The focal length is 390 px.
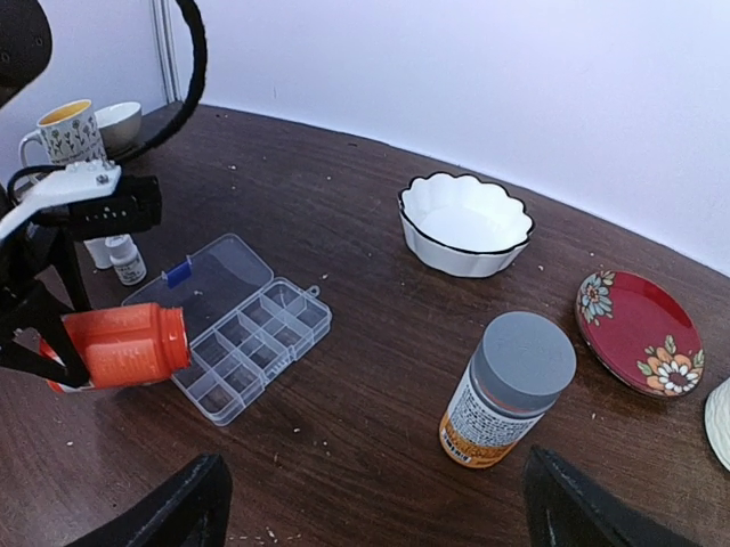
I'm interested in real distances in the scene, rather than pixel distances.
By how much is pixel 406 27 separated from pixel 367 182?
0.24 meters

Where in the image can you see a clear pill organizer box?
[253,337]

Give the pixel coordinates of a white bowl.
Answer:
[464, 220]

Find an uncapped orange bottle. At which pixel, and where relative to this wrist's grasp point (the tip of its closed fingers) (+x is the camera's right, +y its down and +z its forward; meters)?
(116,344), offset (-0.158, -0.009, 0.109)

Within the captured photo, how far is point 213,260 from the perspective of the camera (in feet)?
1.20

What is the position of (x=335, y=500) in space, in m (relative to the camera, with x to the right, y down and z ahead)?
(-0.022, 0.145, 0.214)

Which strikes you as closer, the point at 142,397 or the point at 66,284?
the point at 66,284

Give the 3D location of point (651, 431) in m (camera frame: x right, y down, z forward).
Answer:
(0.237, 0.135, 0.247)

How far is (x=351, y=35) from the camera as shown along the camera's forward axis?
1.692 ft

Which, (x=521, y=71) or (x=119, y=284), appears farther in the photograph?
(x=521, y=71)

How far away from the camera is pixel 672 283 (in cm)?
38.5

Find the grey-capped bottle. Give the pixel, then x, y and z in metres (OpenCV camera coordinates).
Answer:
(509,389), at (0.064, 0.055, 0.165)

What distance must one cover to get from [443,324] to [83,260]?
15.32 inches

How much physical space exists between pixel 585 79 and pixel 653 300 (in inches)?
11.27

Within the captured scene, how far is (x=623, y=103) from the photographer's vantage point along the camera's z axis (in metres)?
0.39

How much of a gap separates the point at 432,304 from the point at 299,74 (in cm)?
48.0

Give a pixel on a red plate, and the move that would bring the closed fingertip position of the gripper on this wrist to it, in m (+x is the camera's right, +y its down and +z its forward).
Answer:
(638,331), offset (0.264, 0.005, 0.226)

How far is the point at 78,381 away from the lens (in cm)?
18.5

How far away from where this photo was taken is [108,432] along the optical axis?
0.23m

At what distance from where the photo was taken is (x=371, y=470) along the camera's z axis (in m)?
0.23

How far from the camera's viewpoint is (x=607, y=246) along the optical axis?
16.78 inches

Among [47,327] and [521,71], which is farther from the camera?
[521,71]
